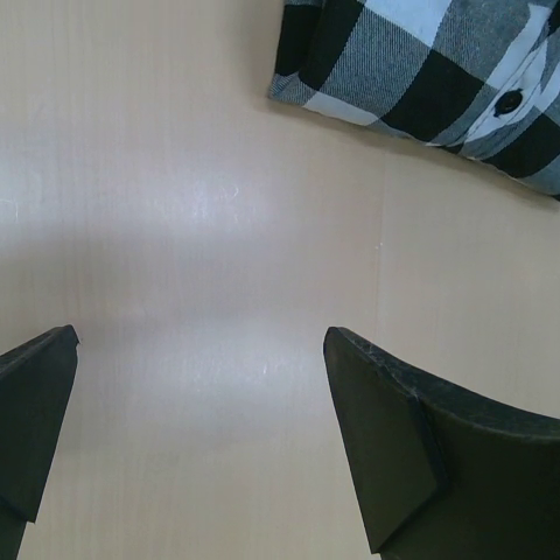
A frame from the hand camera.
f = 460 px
**Measured only along the gripper's pointing direction, how far away from the fingertips is the cloth at pixel (x=477, y=78)? No need to be exact. Write numbers in words.**
Twelve centimetres.

**From the wrist camera, does the cloth at pixel (x=477, y=78) show up left or right of the gripper?**
Right.

